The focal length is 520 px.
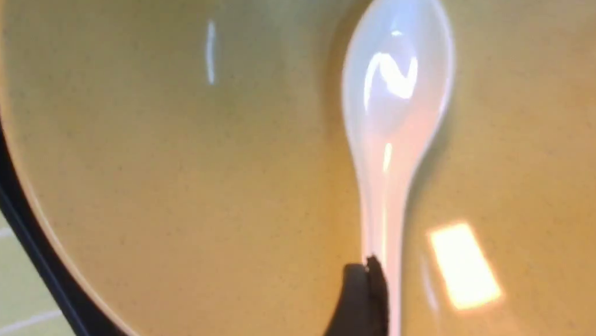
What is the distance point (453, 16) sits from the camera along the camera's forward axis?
0.216 m

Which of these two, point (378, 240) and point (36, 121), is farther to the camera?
point (378, 240)

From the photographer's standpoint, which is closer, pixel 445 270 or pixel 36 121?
pixel 36 121

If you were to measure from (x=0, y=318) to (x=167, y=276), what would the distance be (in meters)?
0.136

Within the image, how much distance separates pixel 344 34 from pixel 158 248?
113 millimetres

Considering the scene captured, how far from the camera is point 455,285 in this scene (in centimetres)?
24.0

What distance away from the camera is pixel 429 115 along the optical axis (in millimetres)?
226

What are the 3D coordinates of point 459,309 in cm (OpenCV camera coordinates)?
(7.4, 6.5, 23.9)

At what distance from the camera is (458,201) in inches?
9.56

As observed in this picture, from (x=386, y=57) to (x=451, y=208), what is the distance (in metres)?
0.078

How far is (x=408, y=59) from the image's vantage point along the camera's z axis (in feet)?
0.715

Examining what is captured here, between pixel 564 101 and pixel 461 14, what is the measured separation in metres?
0.063

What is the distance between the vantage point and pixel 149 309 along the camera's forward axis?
0.193m

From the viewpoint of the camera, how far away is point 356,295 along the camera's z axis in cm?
9.8

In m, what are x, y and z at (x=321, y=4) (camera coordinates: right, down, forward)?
(0.009, -0.067, 0.214)

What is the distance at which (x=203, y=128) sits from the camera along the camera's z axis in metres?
0.214

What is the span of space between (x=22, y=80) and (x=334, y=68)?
0.381 feet

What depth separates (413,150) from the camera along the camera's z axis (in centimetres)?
23.0

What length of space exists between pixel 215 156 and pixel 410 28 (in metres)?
0.095

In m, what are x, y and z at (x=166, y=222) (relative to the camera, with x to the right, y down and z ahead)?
(-0.050, 0.021, 0.202)
